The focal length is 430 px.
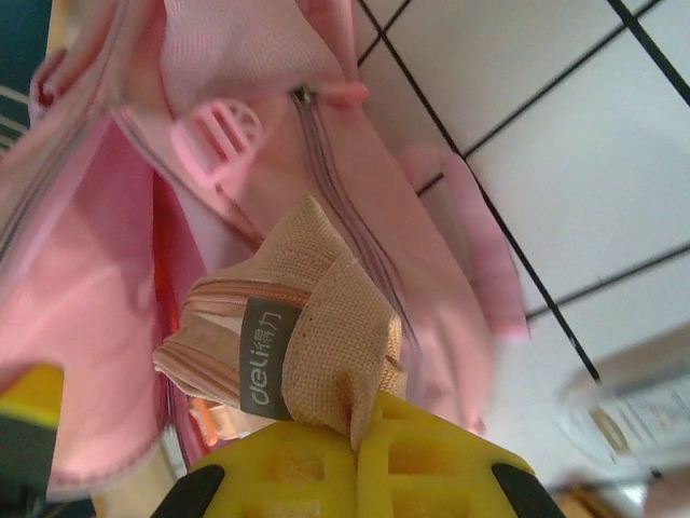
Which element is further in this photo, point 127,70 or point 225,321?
point 127,70

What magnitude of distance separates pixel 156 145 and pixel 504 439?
0.875 ft

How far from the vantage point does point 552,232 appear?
22.8 cm

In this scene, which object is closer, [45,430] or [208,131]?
[208,131]

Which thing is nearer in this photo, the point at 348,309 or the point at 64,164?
the point at 348,309

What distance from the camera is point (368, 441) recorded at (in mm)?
69

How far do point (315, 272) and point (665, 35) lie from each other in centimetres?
19.7

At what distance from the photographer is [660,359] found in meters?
0.197

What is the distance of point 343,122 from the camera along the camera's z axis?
23.9cm

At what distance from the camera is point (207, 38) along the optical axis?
0.217m

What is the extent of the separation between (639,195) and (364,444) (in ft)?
0.646

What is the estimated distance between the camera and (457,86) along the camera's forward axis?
24.8 cm

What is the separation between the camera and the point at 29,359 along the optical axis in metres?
0.255

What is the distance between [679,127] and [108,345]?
352mm

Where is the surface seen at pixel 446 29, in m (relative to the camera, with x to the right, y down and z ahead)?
(0.059, -0.136, 0.245)

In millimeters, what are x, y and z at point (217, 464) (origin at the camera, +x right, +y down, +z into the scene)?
(-19, 31, 64)

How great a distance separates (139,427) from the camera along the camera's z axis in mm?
334

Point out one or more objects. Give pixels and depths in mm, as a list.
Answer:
- pouch (291, 345): 81 mm
- bag (248, 76): 217 mm
